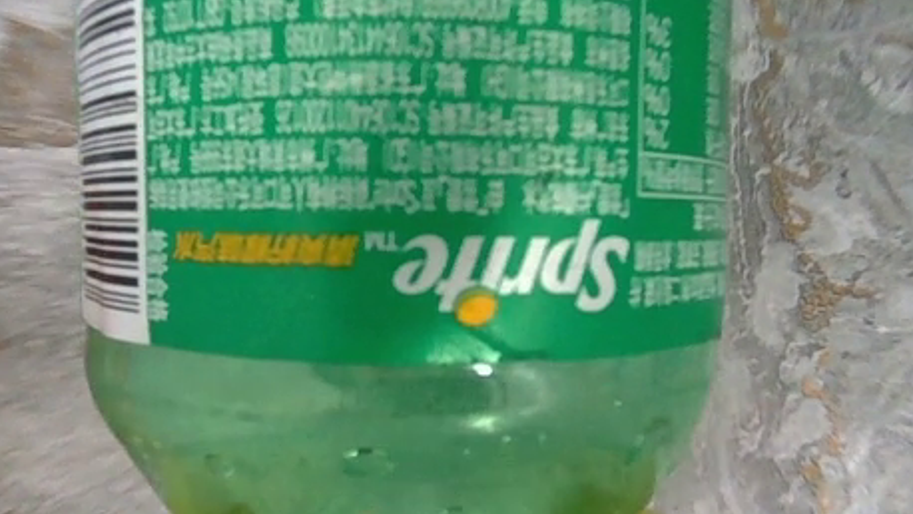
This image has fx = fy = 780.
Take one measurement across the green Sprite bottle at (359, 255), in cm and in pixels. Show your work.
True size ≈ 6.0 cm
Edges: (82, 255), (724, 255)
Size in pixels = 724 - 82 = 642 px
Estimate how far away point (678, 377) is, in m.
0.067
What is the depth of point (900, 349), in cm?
12.8
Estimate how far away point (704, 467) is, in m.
0.131
